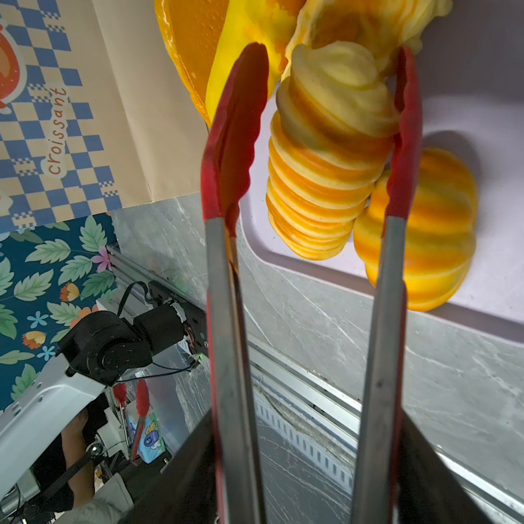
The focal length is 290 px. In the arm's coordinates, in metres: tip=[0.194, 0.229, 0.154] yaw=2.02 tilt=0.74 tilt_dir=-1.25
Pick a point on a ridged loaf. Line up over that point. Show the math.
Ridged loaf: pixel (329, 149)
Going straight down, the gripper lands at: (422, 296)
Error right in the image ≈ -0.035 m
Error up in the image ≈ 0.073 m
Image right, in the arm's axes = (cos(yaw), sin(yaw)) = (cos(2.02), sin(2.02)) = (-0.434, 0.901)
Image up, in the arm's axes = (-sin(yaw), cos(yaw)) = (-0.901, -0.434)
Move = error right · image right + error up · image up = -0.035 · (-0.434, 0.901) + 0.073 · (-0.901, -0.434) = (-0.051, -0.063) m
New position = tip + move = (0.194, 0.229) + (-0.051, -0.063) = (0.143, 0.166) m
Length of the move = √((-0.051)² + (-0.063)²) = 0.081 m
Lined up before moving (within 0.02 m)? 0.081 ≥ 0.02, so no
